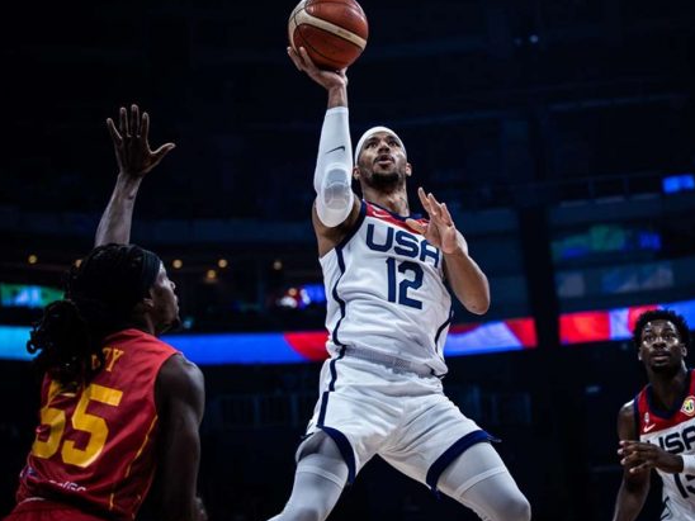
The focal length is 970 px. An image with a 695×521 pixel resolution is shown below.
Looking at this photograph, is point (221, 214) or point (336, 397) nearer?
point (336, 397)

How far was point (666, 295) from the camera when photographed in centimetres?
2441

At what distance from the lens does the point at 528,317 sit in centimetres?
2452

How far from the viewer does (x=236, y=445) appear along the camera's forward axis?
21895 mm

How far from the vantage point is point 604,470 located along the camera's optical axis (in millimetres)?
20160

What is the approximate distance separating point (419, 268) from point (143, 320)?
1.80 metres

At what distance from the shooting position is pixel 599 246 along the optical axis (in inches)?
1057

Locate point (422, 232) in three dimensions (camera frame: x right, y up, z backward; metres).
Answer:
(0.37, 0.14, -4.75)

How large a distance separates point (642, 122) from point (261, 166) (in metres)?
11.5

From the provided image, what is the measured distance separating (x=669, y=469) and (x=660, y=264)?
20845 mm

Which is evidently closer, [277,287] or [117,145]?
[117,145]

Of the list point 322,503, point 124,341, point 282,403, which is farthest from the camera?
point 282,403

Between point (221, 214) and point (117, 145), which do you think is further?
point (221, 214)

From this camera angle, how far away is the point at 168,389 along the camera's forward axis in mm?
2905

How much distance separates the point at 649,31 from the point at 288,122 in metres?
11.9

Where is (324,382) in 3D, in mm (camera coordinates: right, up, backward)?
(-108, -561, -4485)

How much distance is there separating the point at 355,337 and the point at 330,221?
0.57 meters

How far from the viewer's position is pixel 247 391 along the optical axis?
24465 millimetres

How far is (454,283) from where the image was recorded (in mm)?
4670

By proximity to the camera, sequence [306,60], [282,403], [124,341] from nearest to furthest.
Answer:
1. [124,341]
2. [306,60]
3. [282,403]

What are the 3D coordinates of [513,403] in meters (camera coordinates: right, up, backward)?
(3.89, -3.37, -22.75)

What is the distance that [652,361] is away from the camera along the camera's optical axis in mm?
6125

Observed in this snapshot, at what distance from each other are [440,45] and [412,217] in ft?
84.6
